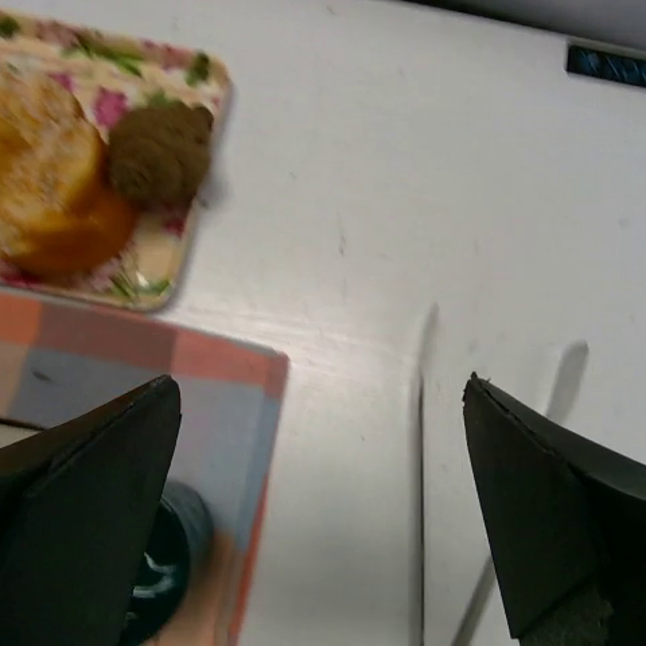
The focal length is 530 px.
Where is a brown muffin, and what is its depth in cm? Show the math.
Position in the image: (159, 154)
Endpoints: (111, 154), (210, 154)
Size in the image = 210 - 111 = 99 px
Real size ≈ 6.6 cm
Distance = focal length · real size / size in the image = 530 · 6.6 / 99 = 35.3 cm
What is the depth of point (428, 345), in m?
0.402
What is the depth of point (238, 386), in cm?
38.1
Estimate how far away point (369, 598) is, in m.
0.362
